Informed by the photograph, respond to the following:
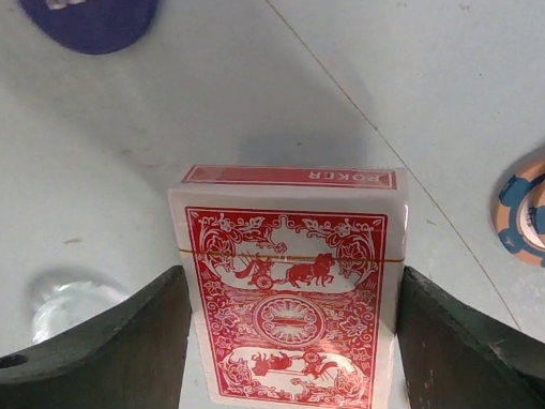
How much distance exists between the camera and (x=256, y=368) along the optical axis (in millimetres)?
153

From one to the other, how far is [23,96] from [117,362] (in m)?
0.12

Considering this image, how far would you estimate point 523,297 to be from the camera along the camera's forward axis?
155 mm

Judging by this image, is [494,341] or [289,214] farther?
[289,214]

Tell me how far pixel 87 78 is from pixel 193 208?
0.208 ft

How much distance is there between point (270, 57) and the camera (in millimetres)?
138

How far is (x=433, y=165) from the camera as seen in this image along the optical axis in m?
0.14

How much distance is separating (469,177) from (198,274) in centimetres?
8.8

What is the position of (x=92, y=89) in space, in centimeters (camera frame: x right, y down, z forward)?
(-5.9, -3.7, 15.5)

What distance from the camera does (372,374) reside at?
0.14 metres

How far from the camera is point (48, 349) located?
8.4cm

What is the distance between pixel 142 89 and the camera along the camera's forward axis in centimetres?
15.1

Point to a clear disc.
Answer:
[69, 299]

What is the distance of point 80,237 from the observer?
18.5cm

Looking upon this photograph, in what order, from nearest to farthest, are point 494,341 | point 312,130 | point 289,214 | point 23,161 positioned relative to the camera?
point 494,341
point 289,214
point 312,130
point 23,161

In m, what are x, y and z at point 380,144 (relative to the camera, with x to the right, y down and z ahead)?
(0.034, -0.019, 0.143)

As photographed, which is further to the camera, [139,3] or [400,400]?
[400,400]

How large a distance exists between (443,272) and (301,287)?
58 mm

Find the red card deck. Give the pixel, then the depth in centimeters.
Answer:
[288, 235], 12.4 centimeters
